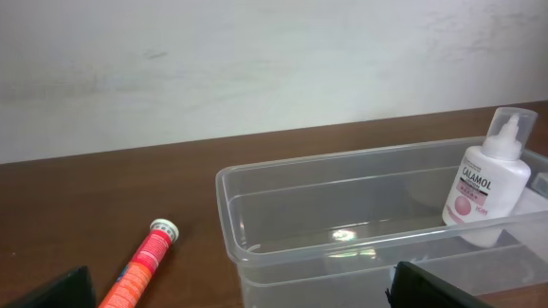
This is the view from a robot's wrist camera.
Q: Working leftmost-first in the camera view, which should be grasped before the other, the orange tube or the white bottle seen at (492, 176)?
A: the orange tube
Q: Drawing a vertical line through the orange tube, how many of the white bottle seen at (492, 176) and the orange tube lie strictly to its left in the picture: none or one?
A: none
